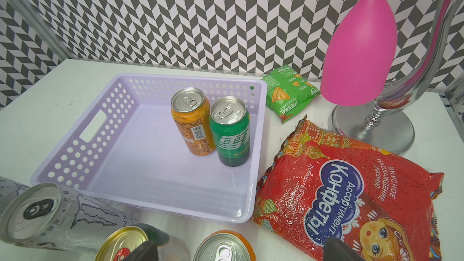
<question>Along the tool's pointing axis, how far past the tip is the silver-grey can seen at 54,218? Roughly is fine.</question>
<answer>5 centimeters</answer>
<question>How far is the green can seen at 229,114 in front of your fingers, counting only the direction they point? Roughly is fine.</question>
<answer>19 centimeters</answer>
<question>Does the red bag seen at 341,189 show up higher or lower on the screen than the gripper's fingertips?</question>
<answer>higher</answer>
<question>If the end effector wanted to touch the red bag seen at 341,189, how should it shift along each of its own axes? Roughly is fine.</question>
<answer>right by 16 centimeters; down by 8 centimeters; forward by 14 centimeters</answer>
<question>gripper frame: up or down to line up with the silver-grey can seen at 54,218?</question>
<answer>down</answer>
